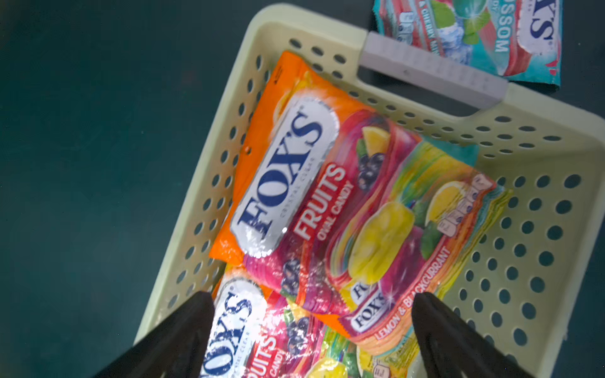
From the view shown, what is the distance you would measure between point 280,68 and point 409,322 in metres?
0.173

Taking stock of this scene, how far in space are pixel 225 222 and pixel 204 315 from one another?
0.063 metres

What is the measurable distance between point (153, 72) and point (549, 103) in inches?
12.55

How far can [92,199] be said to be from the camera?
0.701ft

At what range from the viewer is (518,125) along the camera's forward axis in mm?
131

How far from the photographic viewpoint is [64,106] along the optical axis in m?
0.219

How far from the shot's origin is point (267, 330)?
0.151 m

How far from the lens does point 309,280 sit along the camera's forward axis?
0.129 metres

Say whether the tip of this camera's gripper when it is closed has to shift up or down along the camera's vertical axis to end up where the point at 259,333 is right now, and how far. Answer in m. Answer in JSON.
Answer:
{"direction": "down", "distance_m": 0.048}

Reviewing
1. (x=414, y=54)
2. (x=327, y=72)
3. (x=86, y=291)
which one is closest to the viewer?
(x=414, y=54)

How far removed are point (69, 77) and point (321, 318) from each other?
328 millimetres

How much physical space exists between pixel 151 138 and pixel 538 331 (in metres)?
0.328

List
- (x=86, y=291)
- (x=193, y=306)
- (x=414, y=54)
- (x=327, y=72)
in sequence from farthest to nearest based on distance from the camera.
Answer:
(x=86, y=291)
(x=327, y=72)
(x=414, y=54)
(x=193, y=306)

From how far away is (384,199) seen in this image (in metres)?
0.131

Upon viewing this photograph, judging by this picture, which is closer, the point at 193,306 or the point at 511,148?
the point at 193,306

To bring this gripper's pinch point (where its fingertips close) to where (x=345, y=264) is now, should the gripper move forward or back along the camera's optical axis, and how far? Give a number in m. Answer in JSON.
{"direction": "forward", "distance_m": 0.034}

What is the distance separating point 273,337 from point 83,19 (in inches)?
13.68

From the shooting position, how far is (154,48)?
8.59 inches

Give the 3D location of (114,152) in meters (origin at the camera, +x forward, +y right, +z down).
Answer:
(0.215, -0.197, -0.031)

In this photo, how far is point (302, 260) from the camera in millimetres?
129

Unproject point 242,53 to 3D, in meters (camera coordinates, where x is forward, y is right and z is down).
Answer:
(0.123, -0.039, -0.072)

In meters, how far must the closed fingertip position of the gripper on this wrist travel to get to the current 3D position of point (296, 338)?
0.076

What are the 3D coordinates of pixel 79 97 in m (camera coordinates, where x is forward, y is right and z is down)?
(0.219, -0.238, -0.085)

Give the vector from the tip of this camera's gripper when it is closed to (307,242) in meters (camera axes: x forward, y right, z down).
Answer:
(0.034, -0.001, -0.018)

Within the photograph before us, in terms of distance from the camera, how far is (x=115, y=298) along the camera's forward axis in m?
0.208

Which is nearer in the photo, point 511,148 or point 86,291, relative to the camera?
point 511,148

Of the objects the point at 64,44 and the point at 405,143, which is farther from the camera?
the point at 64,44
